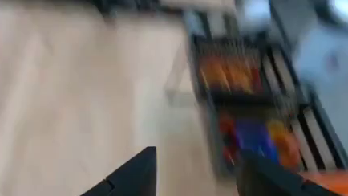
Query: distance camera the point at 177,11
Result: It's about 0.706 metres away.
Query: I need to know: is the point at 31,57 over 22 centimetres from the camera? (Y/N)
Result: Y
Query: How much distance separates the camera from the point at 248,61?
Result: It's about 0.440 metres away.
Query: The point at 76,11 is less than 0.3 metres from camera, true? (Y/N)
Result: N
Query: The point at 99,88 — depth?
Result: It's 0.512 metres away.
